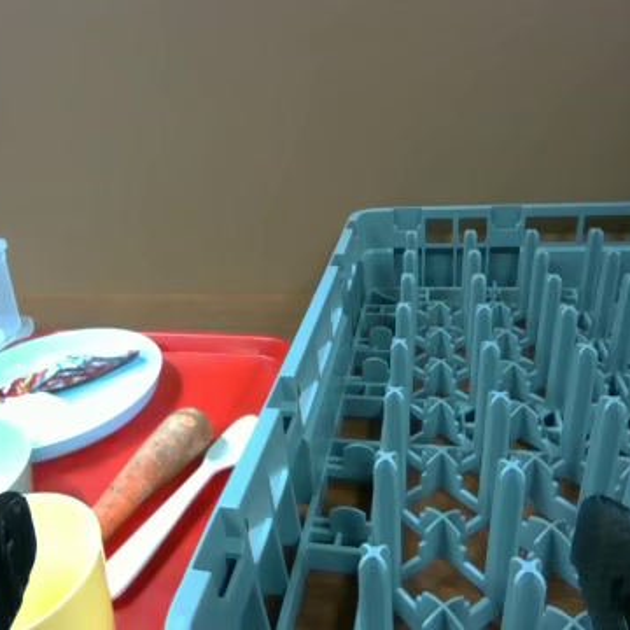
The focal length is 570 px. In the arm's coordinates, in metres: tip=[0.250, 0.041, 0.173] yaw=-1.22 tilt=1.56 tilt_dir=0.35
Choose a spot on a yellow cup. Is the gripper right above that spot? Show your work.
Yellow cup: pixel (67, 601)
Where the gripper would land: below the picture
Offset right in the picture ≈ -0.094 m
Offset up in the picture ≈ 0.069 m
Picture right, in the arm's axes = (cos(yaw), sin(yaw)) = (cos(-1.22), sin(-1.22)) = (0.344, -0.939)
Picture up, in the arm's axes = (-sin(yaw), cos(yaw)) = (0.939, 0.344)
Move = offset right · picture right + offset up · picture up = -0.094 · (0.344, -0.939) + 0.069 · (0.939, 0.344) = (0.032, 0.112) m
Target = tip + move = (0.250, 0.041) + (0.032, 0.112) = (0.282, 0.153) m
Distance to move = √(0.032² + 0.112²) = 0.116 m
Lined up (within 0.02 m)? 0.116 ≥ 0.02, so no
